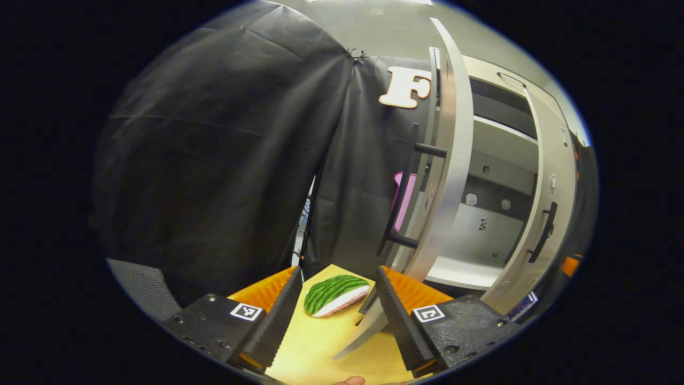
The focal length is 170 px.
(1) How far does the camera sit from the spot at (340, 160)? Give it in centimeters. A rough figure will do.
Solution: About 72 cm
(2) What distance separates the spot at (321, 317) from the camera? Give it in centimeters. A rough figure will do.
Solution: About 42 cm
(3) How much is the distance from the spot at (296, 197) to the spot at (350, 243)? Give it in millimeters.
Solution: About 359 mm
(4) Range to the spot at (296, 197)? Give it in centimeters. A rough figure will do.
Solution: About 62 cm
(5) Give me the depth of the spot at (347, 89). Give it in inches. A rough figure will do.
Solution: About 28 in
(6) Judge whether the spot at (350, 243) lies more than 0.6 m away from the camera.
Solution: Yes
